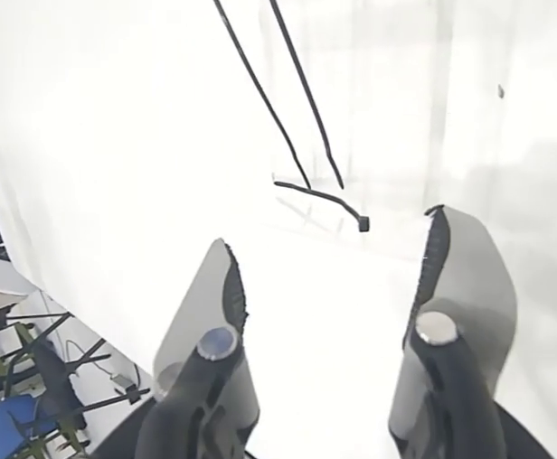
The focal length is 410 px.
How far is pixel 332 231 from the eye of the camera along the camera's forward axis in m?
0.200

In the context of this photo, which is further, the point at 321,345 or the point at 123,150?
the point at 123,150

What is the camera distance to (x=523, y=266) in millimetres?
130

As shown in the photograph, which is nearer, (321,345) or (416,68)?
(416,68)

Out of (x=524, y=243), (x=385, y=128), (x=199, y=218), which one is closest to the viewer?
(x=524, y=243)

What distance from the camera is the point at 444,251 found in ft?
0.310

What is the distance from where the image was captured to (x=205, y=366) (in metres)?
0.086

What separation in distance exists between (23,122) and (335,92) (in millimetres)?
442

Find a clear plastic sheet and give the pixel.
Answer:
(461, 19)

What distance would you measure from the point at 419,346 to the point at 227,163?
0.193 m

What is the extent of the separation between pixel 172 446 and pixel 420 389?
4.6 centimetres

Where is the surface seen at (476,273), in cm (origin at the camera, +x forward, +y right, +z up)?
(8.8, 4.7, -1.1)

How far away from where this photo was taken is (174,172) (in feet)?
0.999

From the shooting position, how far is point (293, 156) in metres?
0.202

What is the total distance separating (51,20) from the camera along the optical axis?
1.177ft

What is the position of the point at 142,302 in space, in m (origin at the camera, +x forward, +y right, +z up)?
(0.439, -0.132, -0.075)

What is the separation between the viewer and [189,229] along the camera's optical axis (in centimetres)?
31.4

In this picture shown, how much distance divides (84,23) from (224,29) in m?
0.158
